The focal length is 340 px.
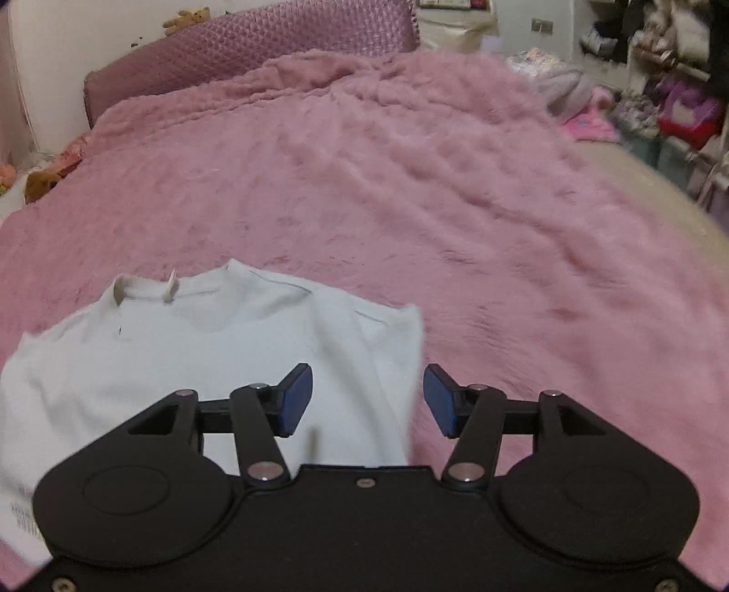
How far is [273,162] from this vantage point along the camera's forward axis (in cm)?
49.9

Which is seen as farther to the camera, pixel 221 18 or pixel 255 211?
pixel 221 18

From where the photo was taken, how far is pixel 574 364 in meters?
0.18

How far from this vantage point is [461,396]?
0.10 metres

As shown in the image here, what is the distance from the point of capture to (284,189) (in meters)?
0.41

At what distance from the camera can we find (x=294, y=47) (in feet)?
4.09

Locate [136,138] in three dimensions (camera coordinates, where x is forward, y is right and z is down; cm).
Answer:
(102.2, -92.2, -62.3)

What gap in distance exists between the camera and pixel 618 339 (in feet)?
0.60

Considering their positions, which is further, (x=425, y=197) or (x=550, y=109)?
(x=550, y=109)

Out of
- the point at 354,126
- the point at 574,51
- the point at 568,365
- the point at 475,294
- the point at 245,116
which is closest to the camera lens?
the point at 568,365

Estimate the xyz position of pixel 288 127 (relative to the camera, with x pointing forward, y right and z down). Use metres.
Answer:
(0.669, -0.174, -0.363)

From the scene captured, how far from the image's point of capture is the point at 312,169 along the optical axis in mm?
445

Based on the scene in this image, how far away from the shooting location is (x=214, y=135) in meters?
0.75

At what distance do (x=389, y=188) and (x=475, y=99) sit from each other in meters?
0.45

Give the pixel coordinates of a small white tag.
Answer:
(172, 285)

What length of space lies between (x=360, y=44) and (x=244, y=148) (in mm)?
1120

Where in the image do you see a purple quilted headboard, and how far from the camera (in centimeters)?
(255, 50), 123.2 centimeters

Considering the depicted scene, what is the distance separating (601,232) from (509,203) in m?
0.10

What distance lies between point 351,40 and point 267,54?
0.39 metres
